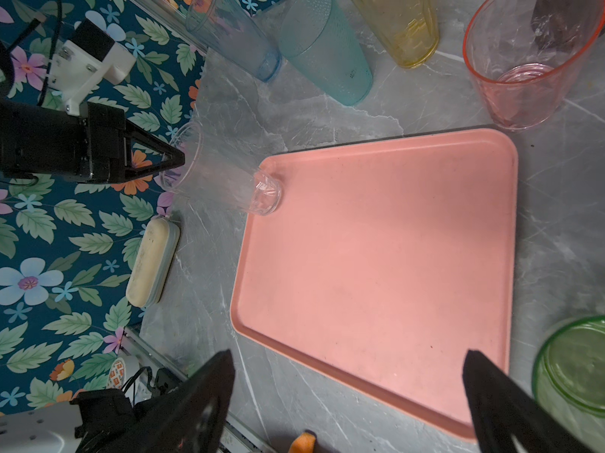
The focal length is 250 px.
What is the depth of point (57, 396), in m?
0.565
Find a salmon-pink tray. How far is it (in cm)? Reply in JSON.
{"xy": [373, 284], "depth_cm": 30.0}
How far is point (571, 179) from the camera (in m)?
0.220
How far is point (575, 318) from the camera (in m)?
0.203
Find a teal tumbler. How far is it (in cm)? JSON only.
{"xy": [318, 43], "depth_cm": 26.5}
